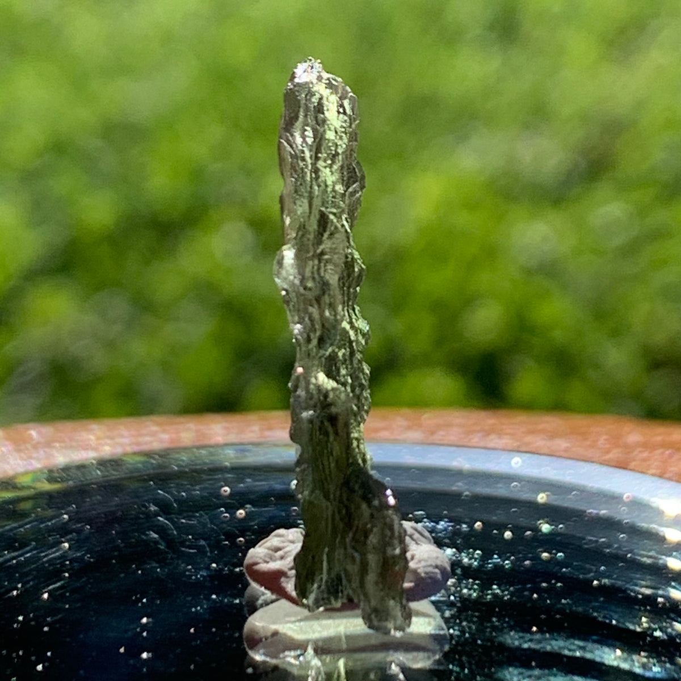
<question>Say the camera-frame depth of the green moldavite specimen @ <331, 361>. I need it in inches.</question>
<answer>2.8 in.</answer>
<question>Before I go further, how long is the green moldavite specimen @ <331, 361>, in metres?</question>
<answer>Around 0.028 m, longest side.</answer>
